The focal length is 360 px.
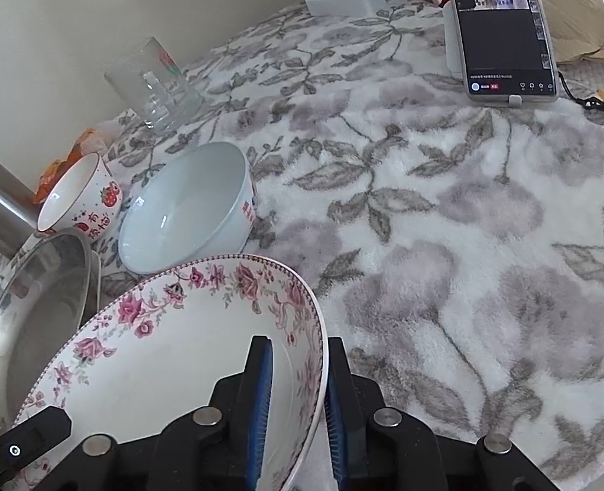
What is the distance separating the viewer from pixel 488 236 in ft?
0.62

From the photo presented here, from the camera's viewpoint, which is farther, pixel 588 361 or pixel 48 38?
pixel 48 38

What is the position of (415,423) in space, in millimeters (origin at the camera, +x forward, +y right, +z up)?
(73, 26, -41)

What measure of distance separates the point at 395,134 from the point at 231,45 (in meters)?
0.41

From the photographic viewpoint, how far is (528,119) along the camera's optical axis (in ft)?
0.71

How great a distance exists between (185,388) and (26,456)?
93mm

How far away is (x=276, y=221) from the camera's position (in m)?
0.26

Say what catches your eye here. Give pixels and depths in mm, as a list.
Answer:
- large steel dish [36,325]: 298 mm
- stand [453,44]: 242 mm
- white bowl [190,207]: 280 mm
- red-rimmed strawberry bowl [78,201]: 320 mm

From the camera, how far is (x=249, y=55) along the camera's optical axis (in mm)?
467

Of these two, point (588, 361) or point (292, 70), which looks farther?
point (292, 70)

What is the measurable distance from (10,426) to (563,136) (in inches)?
20.86

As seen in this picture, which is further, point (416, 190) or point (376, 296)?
point (416, 190)

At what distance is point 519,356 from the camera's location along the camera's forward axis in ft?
0.49

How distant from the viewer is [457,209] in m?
0.21

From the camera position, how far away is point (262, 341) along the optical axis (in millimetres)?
114

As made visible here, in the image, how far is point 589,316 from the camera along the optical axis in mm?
141

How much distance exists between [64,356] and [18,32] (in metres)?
0.64

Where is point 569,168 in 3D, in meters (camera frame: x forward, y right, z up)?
(0.185, 0.174, 0.050)
